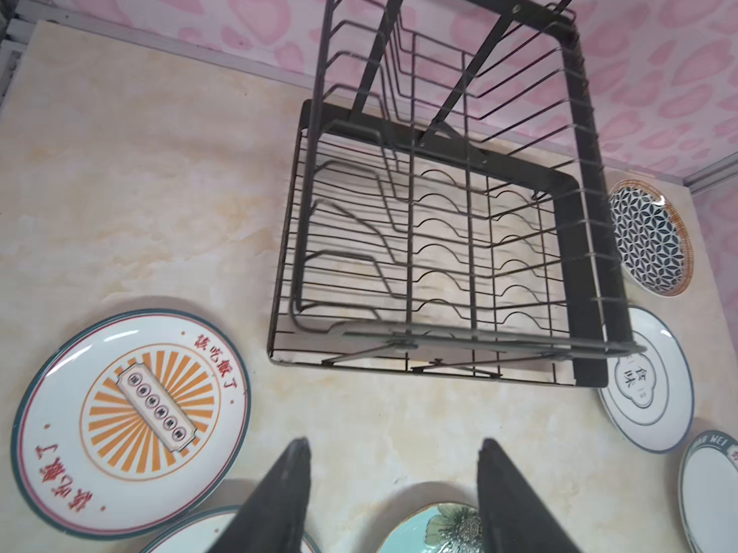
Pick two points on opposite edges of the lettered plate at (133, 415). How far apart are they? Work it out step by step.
True size ≈ 17.6 cm
Edge pixels: (72, 339), (188, 509)
Apparent size = sqrt((188 - 72)^2 + (509 - 339)^2) = 206 px
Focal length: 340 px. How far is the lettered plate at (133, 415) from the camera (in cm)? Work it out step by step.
Depth = focal length * true size / apparent size = 340 * 17.6 / 206 = 29.0 cm
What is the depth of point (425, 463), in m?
0.39
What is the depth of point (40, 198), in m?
0.34
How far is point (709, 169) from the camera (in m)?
0.72
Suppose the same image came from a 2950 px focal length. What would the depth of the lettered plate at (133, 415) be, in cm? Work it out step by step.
Depth = focal length * true size / apparent size = 2950 * 17.6 / 206 = 252.0 cm
